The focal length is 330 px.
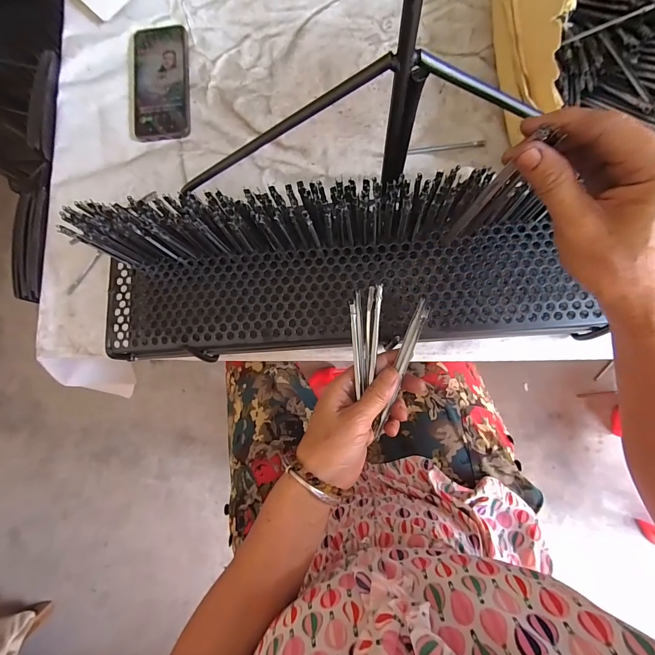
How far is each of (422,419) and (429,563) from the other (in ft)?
0.595

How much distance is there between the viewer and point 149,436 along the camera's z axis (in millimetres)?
1010

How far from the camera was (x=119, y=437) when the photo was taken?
3.270 feet

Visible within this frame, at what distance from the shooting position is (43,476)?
99.4 cm

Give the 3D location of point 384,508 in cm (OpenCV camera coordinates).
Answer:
(6.4, 20.6, 37.7)

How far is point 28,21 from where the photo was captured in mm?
861

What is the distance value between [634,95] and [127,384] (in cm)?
83.6

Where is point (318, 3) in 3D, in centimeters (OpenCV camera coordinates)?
(-1.3, -44.9, 45.9)

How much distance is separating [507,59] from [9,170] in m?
1.388

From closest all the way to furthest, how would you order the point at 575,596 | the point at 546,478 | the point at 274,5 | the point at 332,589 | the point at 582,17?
the point at 575,596
the point at 332,589
the point at 582,17
the point at 274,5
the point at 546,478

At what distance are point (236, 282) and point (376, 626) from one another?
11.71 inches

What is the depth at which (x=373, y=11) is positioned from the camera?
0.462 metres

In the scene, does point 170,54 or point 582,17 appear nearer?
point 582,17

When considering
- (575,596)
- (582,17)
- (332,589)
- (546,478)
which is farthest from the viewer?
(546,478)

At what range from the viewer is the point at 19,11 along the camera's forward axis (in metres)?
0.844

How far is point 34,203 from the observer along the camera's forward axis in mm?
451

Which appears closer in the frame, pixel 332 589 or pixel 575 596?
pixel 575 596

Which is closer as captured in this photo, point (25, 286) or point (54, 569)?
point (25, 286)

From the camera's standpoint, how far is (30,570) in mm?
982

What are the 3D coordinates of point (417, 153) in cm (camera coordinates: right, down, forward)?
(11.6, -22.4, 42.6)

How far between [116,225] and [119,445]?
945 mm

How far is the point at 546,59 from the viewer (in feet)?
1.172

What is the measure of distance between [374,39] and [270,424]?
21.25 inches
